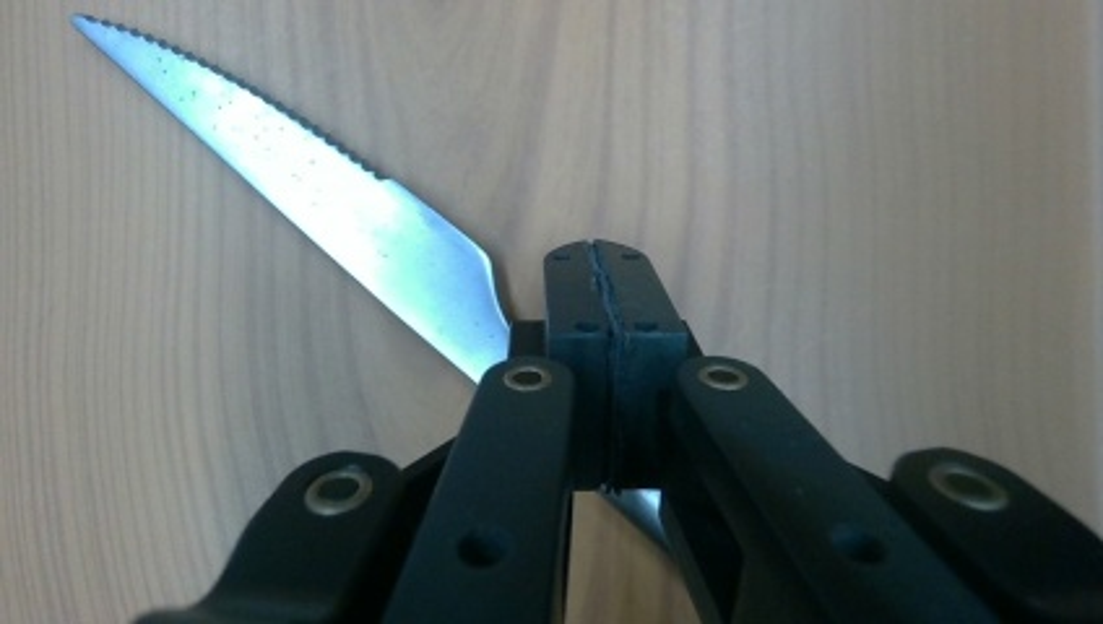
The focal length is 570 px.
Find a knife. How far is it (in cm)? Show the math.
Location: (342, 214)
Edges: (274, 204), (330, 139)
Size in the image = √((330 − 274)² + (204 − 139)²) = 86 px
Actual size ≈ 1.8 cm
Distance from the camera = focal length × actual size ÷ size in the image = 570 × 1.8 ÷ 86 = 11.9 cm
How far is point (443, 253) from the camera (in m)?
0.114
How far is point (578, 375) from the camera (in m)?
0.080
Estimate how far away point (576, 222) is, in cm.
11.5
